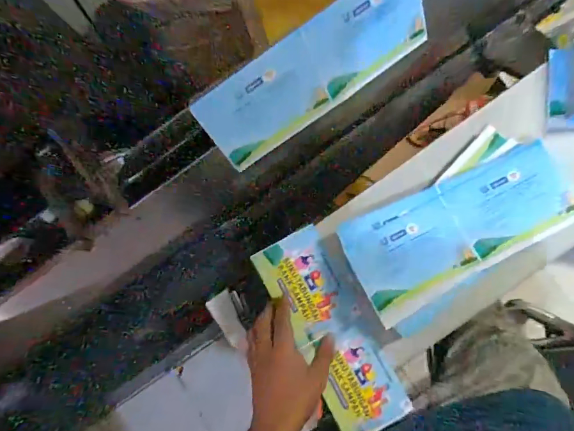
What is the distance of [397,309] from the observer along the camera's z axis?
54.2 cm

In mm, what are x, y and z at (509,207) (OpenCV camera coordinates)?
(298, -10, 524)

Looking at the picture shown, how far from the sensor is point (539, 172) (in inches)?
21.03

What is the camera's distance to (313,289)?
590mm

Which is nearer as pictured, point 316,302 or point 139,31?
point 316,302

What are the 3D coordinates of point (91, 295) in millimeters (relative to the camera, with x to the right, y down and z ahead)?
(-347, 145, 727)

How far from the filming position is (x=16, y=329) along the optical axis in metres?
0.586

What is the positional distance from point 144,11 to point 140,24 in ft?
0.096

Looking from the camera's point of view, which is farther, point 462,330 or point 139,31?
point 139,31

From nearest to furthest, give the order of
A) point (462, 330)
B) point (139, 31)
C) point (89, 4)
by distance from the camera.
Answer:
1. point (462, 330)
2. point (89, 4)
3. point (139, 31)

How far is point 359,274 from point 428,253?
9.8cm

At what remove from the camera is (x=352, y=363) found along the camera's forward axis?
569 millimetres

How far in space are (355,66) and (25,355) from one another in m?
0.637

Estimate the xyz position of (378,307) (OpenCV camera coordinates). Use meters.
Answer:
(0.126, 0.127, 0.541)

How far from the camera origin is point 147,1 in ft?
2.999

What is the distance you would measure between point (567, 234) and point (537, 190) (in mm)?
760

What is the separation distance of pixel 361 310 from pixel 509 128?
0.349 meters

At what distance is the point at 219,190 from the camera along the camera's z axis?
60.5 cm

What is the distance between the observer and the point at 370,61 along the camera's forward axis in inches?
20.38

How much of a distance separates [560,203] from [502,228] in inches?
3.25

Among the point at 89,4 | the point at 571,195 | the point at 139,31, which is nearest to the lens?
the point at 571,195

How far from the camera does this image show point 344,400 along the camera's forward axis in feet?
1.828
